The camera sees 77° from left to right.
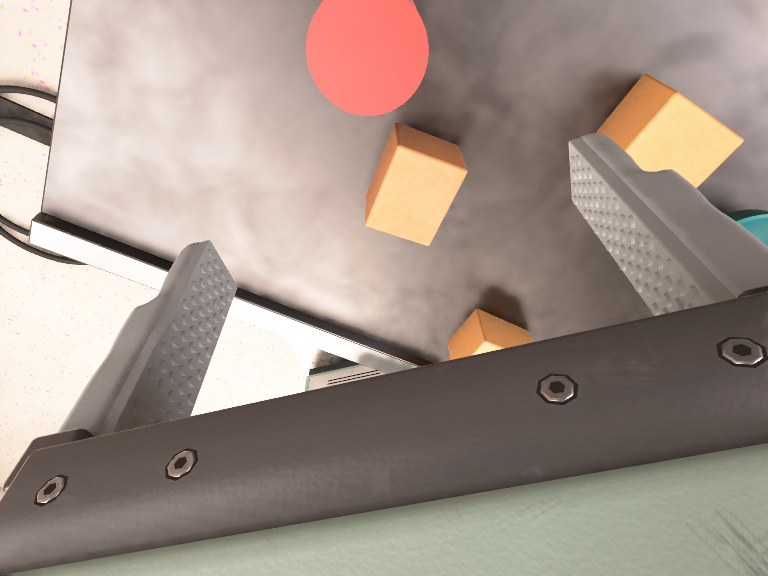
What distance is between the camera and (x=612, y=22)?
0.306 metres

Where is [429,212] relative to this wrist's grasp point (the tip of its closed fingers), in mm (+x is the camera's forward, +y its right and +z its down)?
(183, 30, -31)

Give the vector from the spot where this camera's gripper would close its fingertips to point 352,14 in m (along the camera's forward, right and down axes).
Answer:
(0.100, -0.017, -0.120)

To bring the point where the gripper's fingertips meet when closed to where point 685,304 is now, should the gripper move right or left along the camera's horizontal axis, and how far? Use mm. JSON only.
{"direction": "right", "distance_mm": 54}

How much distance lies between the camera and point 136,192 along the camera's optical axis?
1.213 feet

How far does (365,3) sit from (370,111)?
2.14 inches

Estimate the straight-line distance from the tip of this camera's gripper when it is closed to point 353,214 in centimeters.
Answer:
23.8

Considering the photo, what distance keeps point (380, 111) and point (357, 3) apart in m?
0.056

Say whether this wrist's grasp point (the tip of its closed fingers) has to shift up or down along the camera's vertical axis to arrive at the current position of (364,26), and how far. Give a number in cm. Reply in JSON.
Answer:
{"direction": "up", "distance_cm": 11.6}

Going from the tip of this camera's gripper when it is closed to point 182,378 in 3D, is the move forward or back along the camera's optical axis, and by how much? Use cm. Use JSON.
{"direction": "back", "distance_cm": 2.9}

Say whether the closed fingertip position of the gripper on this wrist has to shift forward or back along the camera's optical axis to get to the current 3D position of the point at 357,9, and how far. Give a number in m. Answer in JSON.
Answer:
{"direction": "forward", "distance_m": 0.098}

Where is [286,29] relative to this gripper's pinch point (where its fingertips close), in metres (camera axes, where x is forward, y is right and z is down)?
(0.153, -0.062, -0.141)

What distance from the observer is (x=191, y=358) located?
0.420 feet

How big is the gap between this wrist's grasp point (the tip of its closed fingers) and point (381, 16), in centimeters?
15.6

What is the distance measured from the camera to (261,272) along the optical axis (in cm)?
41.7

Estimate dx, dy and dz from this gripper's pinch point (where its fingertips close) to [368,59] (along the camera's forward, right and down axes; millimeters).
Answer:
(113, -10, -103)

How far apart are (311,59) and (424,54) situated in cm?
6.1

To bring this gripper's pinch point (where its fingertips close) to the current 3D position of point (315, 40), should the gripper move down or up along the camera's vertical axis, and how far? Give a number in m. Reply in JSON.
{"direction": "up", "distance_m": 0.110}

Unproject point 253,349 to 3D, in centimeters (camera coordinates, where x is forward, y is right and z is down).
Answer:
(155.3, -41.7, 19.7)

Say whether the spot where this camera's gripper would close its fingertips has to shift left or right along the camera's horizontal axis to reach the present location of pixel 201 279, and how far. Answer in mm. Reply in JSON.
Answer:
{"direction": "left", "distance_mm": 54}
